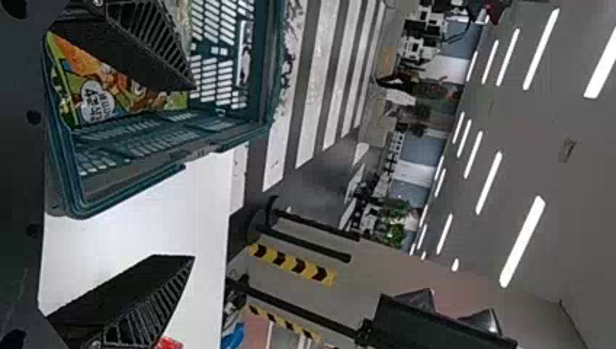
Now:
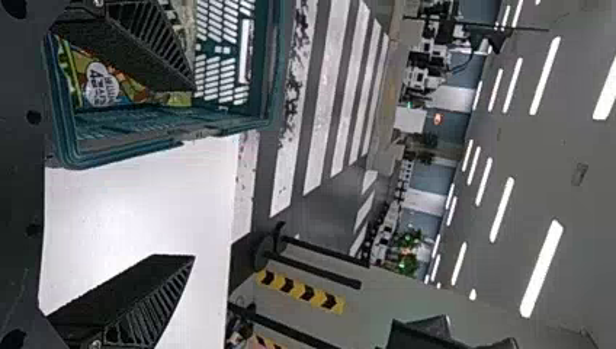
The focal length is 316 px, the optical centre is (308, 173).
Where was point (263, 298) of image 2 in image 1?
[255, 271]
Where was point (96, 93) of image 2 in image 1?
[92, 111]
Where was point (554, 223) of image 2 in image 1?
[538, 198]
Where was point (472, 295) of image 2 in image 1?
[455, 266]
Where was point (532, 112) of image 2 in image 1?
[525, 87]
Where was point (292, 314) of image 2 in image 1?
[284, 286]
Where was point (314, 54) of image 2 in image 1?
[308, 25]
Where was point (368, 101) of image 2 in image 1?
[361, 72]
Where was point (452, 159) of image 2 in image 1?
[443, 130]
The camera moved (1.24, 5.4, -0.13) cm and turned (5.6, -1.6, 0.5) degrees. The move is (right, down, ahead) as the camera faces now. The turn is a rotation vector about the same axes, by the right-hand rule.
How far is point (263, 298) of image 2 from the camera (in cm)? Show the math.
Same point in image 1: (255, 271)
Lens distortion: small
Without the rotation = (255, 271) rotated by (-5.6, 1.6, -0.5) degrees = (263, 306)
Shift in y = 306 − 298 = 8 px, too small to triangulate
Depth by eye ≈ 276.4 cm
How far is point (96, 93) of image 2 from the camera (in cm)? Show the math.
Same point in image 1: (92, 111)
Lens distortion: small
Without the rotation = (92, 111) rotated by (-5.6, 1.6, -0.5) degrees = (107, 145)
Shift in y = 145 − 93 = 52 px
Pixels from centre = 145 − 173 = -28 px
Depth = (focal length × move down − pixels from centre × move ahead) / shift = (316 × 5.4 − (-28) × (-0.13)) / 52 = (1706.4 − 3.64) / 52 = 1702.76 / 52 = 32.7 cm
